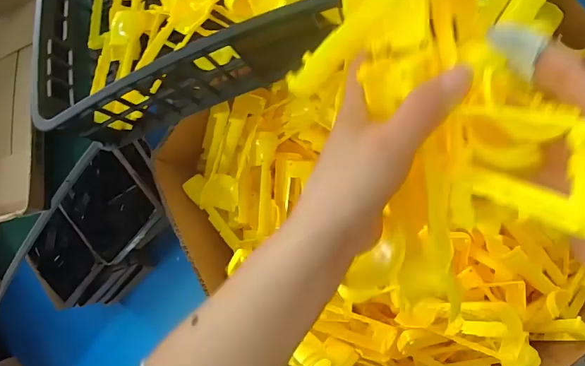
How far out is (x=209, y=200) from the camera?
0.594 metres

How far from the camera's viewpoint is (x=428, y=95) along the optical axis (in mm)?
202

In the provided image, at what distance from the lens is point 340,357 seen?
1.668 ft

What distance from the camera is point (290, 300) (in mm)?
224

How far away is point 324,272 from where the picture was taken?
8.90 inches

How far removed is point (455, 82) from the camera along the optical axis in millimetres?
198

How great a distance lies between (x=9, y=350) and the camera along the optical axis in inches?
51.94

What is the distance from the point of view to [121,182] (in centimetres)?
103.5
